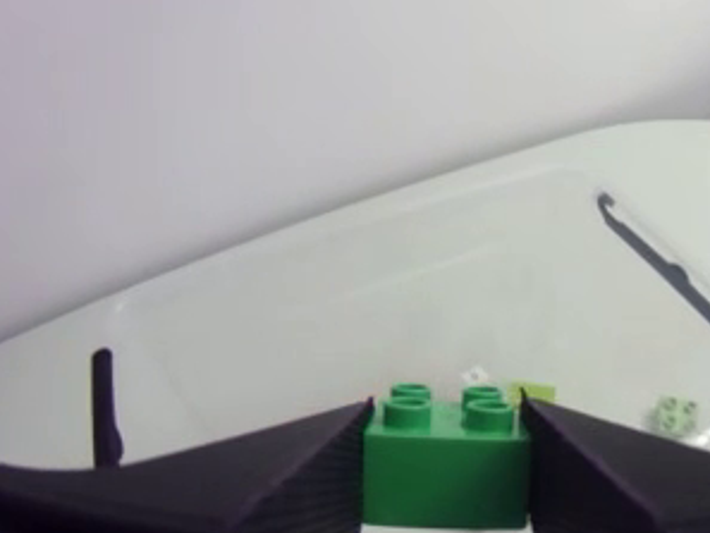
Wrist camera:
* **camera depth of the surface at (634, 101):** 70 cm.
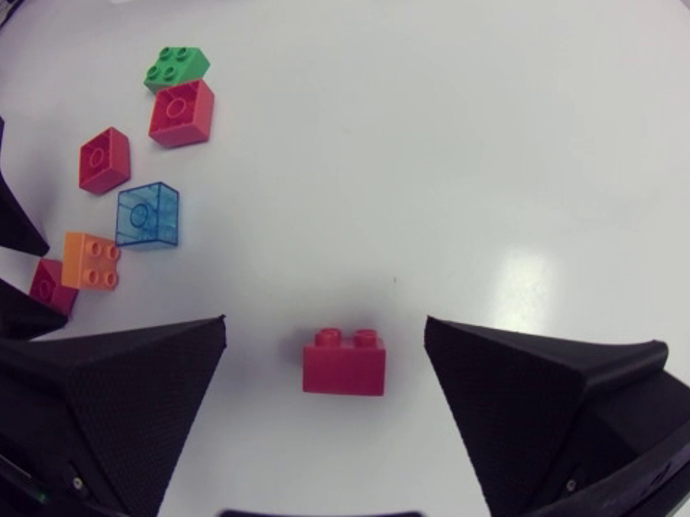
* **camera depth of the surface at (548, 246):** 15 cm.
